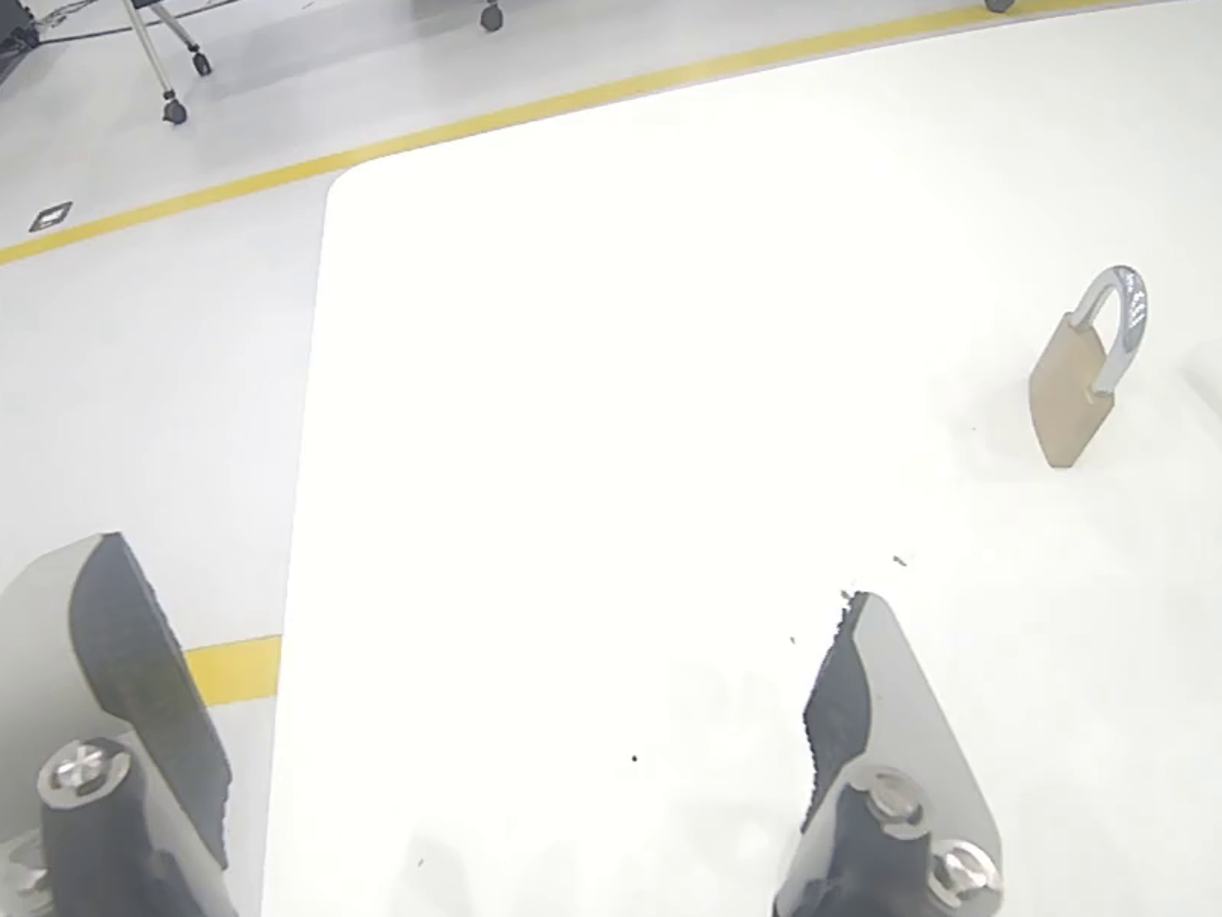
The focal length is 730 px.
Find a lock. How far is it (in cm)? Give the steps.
Position in the image: (1073, 400)
Opposite edges: (1040, 448), (1135, 271)
Apparent size = sqrt((1135 - 1040)^2 + (448 - 271)^2) = 201 px
Real size: about 6.5 cm
Depth = focal length * real size / apparent size = 730 * 6.5 / 201 = 23.6 cm
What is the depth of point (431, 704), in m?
0.256
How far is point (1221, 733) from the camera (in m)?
0.199
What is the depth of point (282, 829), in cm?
24.3
